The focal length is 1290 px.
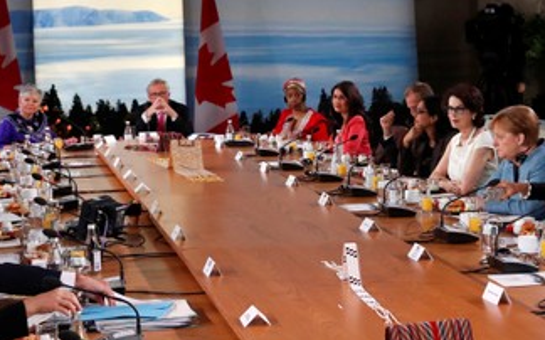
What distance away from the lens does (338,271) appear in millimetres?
4216

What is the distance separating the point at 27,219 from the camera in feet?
18.8

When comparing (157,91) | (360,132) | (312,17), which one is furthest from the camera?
(312,17)

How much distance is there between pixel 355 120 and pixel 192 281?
14.0ft

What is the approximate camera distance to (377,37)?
12577 mm

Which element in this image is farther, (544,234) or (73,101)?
(73,101)

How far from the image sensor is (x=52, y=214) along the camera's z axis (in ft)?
18.2

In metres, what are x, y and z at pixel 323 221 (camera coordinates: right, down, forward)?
(0.22, 0.22, 5.45)

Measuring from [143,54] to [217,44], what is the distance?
0.71 m

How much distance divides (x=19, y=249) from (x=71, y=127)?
567 cm

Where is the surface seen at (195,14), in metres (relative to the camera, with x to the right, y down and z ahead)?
(-0.72, -1.46, 12.18)

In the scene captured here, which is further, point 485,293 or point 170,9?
point 170,9

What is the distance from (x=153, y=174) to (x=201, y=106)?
167 inches

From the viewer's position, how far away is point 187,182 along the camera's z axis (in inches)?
274

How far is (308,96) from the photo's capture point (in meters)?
12.5

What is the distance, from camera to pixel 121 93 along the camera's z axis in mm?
11897

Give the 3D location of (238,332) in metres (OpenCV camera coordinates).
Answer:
(-0.09, 0.43, 3.44)

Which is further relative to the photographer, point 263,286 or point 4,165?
point 4,165

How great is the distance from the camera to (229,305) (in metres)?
3.74

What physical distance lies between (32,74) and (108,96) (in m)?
0.73

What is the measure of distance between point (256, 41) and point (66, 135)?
230 cm

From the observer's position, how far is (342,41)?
41.1 ft

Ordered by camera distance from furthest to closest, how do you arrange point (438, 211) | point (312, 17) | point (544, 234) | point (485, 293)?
1. point (312, 17)
2. point (438, 211)
3. point (544, 234)
4. point (485, 293)
